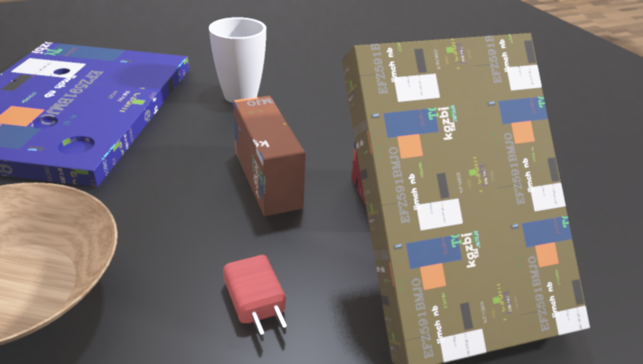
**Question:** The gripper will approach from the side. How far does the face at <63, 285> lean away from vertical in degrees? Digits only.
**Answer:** 90

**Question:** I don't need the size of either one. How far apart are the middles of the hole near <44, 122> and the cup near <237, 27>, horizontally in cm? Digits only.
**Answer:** 17.1

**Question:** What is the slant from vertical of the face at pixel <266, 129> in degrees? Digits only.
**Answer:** 90

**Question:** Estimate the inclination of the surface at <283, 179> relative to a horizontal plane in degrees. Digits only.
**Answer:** 90

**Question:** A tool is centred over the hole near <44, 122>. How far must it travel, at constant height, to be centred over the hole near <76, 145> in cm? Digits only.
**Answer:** 4.8

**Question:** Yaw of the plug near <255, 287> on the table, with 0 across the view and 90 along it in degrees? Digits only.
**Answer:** 67

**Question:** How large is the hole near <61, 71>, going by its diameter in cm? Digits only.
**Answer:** 1.5

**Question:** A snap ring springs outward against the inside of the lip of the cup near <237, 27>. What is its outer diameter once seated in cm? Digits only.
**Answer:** 4.6

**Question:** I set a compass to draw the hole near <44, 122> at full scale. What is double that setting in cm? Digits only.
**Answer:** 2.0

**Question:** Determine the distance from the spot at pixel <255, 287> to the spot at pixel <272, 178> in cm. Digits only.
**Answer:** 8.4

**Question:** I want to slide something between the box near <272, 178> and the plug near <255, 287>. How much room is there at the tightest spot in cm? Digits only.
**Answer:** 5.2

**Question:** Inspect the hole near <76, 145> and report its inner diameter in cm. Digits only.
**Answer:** 2.6

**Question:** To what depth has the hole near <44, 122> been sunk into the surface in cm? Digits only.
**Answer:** 0.4

